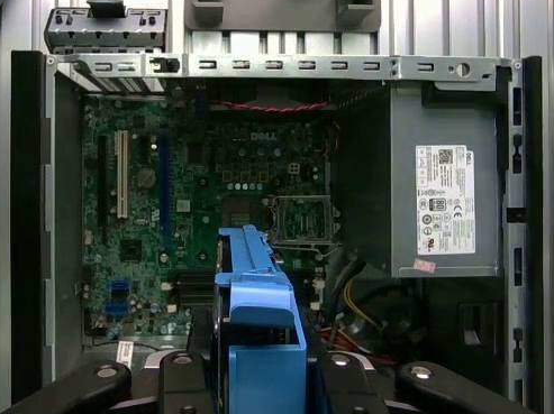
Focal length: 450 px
Please state how far the motherboard at (173, 173) has to travel left/right, up/down and forward/back, in directions relative to the camera, to get to the white label at (445, 167). [meters] A rough figure will do. 0.21m right, then 0.01m up, then 0.13m back
Hey, quick question: would the white label be too wide for the gripper if the fingers open to 0.03m? yes
